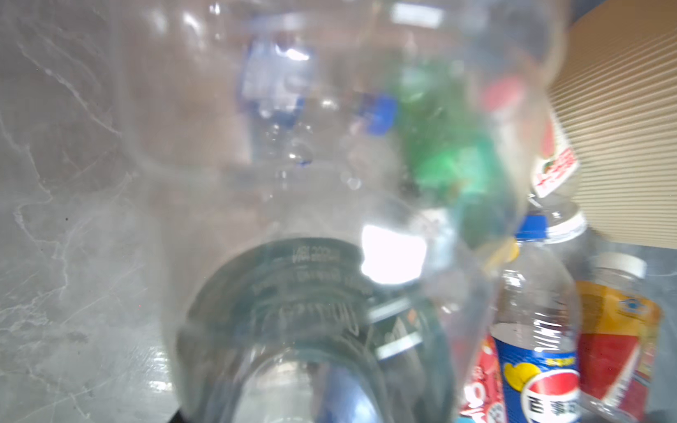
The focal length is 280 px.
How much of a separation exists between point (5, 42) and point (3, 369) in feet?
0.661

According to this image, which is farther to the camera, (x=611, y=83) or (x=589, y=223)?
(x=589, y=223)

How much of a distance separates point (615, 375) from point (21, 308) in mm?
434

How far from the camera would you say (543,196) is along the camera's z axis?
24.3cm

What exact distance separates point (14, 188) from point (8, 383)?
118 mm

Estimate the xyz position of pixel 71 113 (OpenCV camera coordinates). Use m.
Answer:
(-0.185, -0.064, 0.172)

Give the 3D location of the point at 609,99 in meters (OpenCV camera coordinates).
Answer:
(0.205, -0.080, 0.235)

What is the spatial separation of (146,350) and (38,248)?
9.6 cm

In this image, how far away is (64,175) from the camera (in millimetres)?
170

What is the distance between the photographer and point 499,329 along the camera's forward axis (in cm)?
25.1

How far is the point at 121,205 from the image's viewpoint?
180mm

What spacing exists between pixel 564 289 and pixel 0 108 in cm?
42.1

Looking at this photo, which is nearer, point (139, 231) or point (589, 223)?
point (139, 231)

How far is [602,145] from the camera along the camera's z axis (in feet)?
0.808

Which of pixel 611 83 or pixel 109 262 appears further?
pixel 611 83

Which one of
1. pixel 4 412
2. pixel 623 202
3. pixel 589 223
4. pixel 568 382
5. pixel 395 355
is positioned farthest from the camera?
pixel 589 223

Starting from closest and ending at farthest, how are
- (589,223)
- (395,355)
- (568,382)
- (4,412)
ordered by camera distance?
1. (395,355)
2. (4,412)
3. (568,382)
4. (589,223)

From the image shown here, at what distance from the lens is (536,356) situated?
0.225 m

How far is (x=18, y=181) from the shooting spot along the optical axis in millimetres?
161

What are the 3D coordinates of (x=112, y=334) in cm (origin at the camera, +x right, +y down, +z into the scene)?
(-15.7, 8.0, 17.6)

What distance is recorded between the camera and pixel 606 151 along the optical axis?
24.6 centimetres

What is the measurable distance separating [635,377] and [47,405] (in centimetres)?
42.9

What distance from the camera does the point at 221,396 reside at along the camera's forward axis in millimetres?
73
